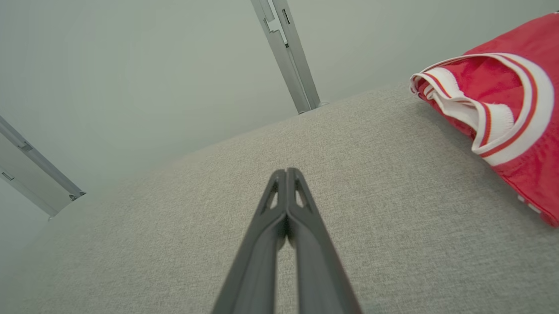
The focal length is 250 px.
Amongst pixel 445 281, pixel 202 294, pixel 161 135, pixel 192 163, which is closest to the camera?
pixel 445 281

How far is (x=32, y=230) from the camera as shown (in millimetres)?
836

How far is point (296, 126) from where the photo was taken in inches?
15.37

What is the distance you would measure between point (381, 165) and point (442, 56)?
55.0 cm

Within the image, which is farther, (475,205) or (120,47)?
(120,47)

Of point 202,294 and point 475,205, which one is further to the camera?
point 202,294

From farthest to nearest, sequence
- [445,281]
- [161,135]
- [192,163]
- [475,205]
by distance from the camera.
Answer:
[161,135]
[192,163]
[475,205]
[445,281]

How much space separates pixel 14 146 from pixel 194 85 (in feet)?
2.544

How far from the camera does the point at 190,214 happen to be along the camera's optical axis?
0.306 m

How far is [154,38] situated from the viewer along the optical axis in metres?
0.638

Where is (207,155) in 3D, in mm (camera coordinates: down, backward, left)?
(-2, -439, 128)

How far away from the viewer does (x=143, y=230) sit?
1.048ft

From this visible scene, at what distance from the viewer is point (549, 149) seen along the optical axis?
0.505 feet

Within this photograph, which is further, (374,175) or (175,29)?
(175,29)

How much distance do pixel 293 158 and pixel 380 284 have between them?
177 mm

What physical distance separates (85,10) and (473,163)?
85.4 cm

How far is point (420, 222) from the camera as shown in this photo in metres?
0.186

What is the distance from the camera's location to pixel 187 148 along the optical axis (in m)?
0.835

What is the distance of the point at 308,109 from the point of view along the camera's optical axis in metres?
0.733

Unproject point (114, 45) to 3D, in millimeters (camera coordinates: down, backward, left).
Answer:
(-302, -652, 447)

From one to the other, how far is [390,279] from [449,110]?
15.0 cm

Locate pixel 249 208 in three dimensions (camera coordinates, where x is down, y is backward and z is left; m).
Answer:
(0.057, -0.269, 0.032)

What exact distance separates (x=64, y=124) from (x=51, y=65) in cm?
21.0
